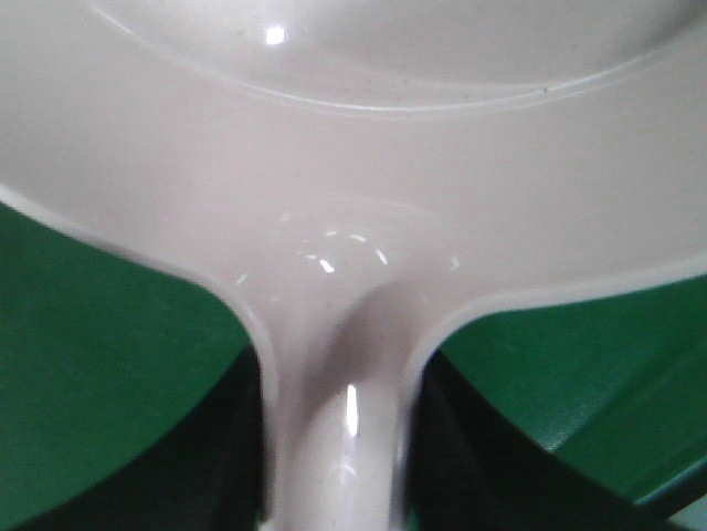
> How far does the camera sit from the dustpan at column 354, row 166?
Approx. 12.8 centimetres.
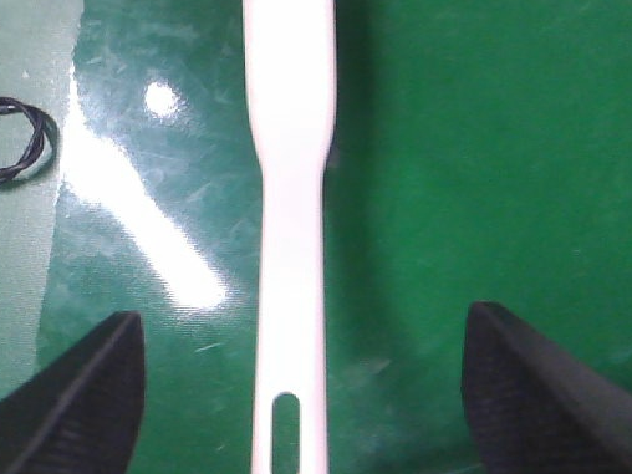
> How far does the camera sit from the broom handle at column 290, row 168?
Approx. 24.2 centimetres.
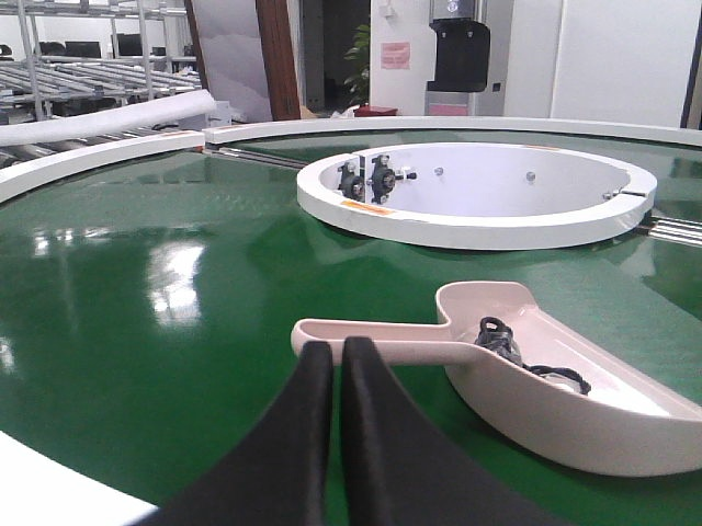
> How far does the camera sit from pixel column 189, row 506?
Approx. 6.1 centimetres.
